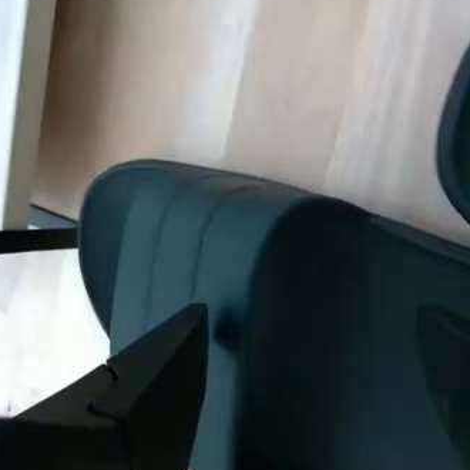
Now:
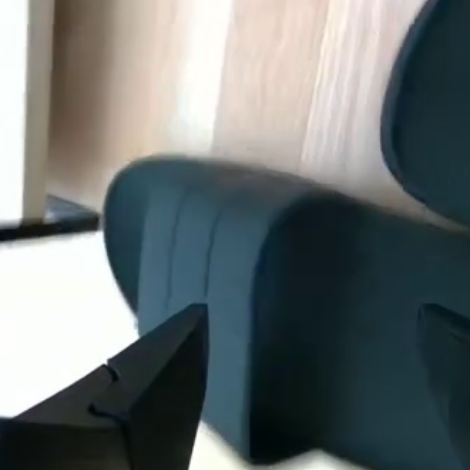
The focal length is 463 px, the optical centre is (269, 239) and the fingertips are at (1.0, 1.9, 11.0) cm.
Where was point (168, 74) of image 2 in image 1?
[179, 75]
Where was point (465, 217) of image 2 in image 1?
out of view
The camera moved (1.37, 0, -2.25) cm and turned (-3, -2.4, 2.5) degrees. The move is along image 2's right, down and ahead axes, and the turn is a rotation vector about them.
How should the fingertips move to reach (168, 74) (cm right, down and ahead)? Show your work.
Match in image 1: (179, 75)
Lens distortion: small
With the camera's turn undone = (179, 75) rotated by (3, 2.4, -2.5) degrees = (190, 52)
Disparity in x = 190 - 168 = 22 px
Pixels from centre = 190 - 269 = -79 px
Depth = (focal length · move right - pixels from centre · move ahead) / disparity = (463 · 1.37 - (-79) · (-2.25)) / 22 = (634.31 - 177.75) / 22 = 456.56 / 22 = 20.8 cm
Right of the camera = (x - centre x) · depth / focal length = (168 - 269) · 20.8 / 463 = -4.5 cm
Down from the camera = (y - centre y) · depth / focal length = (74 - 239) · 20.8 / 463 = -7.4 cm
Offset = (right, down, depth) - fingertips = (-4.5, -7.4, 20.8) - (1.0, 1.9, 11.0) = (-5.5, -9.3, 9.8) cm
Between the fingers? no
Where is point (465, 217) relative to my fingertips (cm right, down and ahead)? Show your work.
Match in image 1: out of view, so can't triangulate
Depth ≈ 12.9 cm
Right of the camera = (x - centre x) · depth / focal length = (465 - 269) · 12.9 / 463 = 5.5 cm
Down from the camera = (y - centre y) · depth / focal length = (217 - 239) · 12.9 / 463 = -0.6 cm
Offset = (right, down, depth) - fingertips = (5.5, -0.6, 12.9) - (1.0, 1.9, 11.0) = (4.5, -2.5, 1.9) cm
Between the fingers? no
